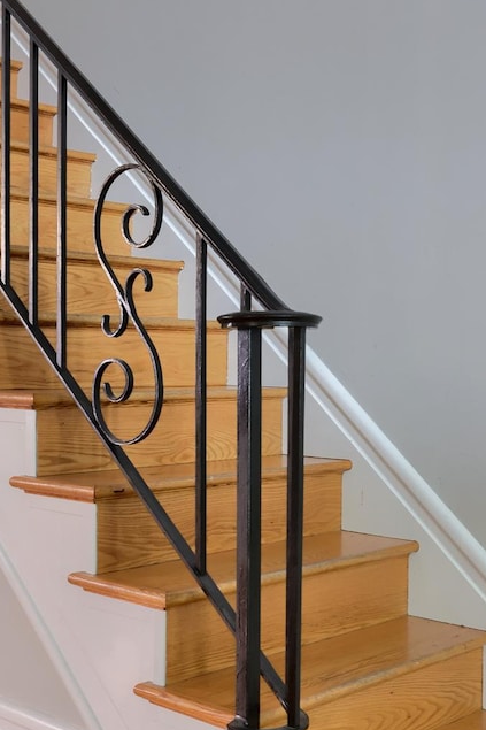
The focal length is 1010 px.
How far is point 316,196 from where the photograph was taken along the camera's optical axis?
281cm

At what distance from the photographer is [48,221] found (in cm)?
299

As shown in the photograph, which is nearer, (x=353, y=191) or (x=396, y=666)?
(x=396, y=666)

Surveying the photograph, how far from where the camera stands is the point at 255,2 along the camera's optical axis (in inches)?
118

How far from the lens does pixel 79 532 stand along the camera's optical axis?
2.07 metres

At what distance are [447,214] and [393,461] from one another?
637 mm

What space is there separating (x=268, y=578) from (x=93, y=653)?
385 millimetres

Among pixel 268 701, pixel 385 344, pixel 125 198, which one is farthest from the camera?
pixel 125 198

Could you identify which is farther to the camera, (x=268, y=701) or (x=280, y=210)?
(x=280, y=210)

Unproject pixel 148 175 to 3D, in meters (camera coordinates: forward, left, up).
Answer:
(1.93, 0.18, 0.36)

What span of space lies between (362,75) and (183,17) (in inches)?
31.9

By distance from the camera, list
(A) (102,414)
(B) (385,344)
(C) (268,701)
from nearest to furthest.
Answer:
(C) (268,701) → (A) (102,414) → (B) (385,344)

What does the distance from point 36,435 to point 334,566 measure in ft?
2.37

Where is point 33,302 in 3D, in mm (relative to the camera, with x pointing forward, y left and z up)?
(2204, 451, 133)

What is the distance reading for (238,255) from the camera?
177cm

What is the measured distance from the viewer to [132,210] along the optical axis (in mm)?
1901

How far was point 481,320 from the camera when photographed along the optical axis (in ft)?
7.98

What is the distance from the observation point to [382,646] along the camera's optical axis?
222 cm

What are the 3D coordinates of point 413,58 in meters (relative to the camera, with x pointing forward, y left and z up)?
(2.59, -0.43, 0.78)

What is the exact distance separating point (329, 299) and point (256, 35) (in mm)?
837

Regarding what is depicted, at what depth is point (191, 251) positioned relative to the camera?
10.7 feet

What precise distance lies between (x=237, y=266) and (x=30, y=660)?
1.09 m
